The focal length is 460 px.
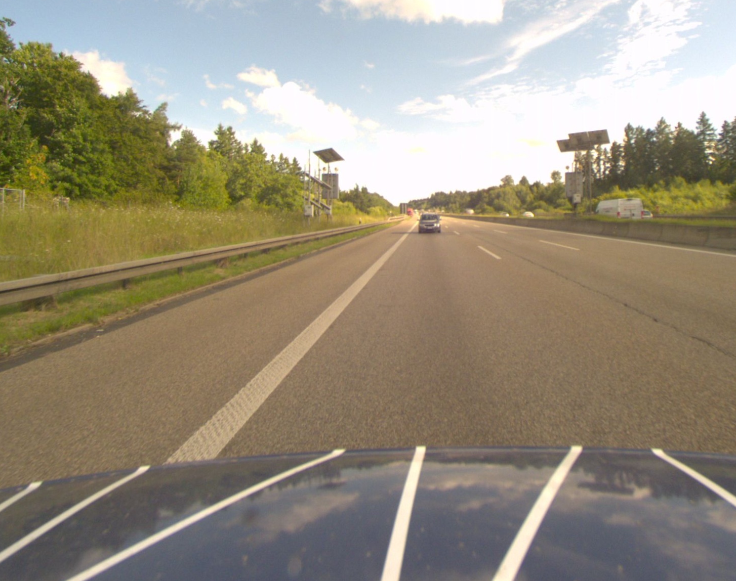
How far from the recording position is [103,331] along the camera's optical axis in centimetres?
772

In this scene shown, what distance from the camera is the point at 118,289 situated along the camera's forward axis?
31.3 feet

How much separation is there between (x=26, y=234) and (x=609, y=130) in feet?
104

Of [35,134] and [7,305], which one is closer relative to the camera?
[7,305]

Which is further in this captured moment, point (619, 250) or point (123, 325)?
point (619, 250)

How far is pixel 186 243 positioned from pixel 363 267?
762cm

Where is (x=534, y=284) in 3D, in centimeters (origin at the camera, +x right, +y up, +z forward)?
(381, 14, 1011)

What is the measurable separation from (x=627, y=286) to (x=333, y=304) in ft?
20.2

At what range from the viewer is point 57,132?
50.9 metres

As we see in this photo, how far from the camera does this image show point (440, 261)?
1564 cm

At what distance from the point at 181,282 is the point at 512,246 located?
14.2 metres

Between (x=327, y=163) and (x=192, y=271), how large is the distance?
1052 inches

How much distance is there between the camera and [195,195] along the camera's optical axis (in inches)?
3047

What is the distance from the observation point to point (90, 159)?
53.2 metres

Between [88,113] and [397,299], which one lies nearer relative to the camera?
[397,299]

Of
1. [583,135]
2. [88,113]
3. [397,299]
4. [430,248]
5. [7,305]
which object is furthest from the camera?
[88,113]

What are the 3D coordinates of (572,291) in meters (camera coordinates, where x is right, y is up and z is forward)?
(4.25, -0.02, 9.17)

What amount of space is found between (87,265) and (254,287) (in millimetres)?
4277

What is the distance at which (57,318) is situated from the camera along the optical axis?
26.3 feet

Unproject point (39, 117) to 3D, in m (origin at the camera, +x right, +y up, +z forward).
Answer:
(-34.65, 18.82, 51.48)

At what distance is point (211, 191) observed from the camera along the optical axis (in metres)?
75.8

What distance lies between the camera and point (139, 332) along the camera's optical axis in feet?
24.9

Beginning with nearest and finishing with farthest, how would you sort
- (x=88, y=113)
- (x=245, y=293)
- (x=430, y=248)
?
(x=245, y=293) < (x=430, y=248) < (x=88, y=113)
